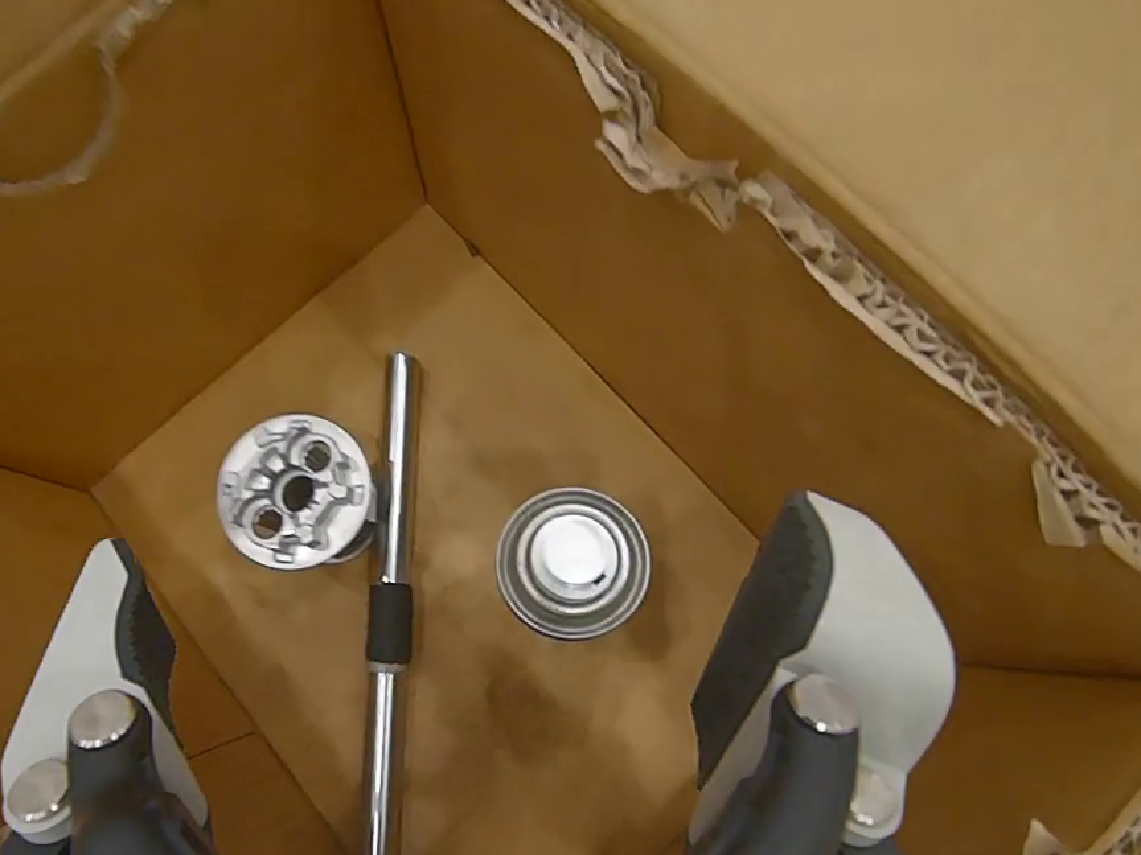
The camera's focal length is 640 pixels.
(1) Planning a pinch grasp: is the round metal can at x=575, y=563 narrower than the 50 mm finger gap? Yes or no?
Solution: No.
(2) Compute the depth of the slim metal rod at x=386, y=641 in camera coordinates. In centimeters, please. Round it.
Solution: 26 cm.
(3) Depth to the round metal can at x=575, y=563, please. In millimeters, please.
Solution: 267 mm.
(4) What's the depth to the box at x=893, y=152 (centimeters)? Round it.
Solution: 12 cm.
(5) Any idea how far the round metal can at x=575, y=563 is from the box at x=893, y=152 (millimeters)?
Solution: 183 mm.
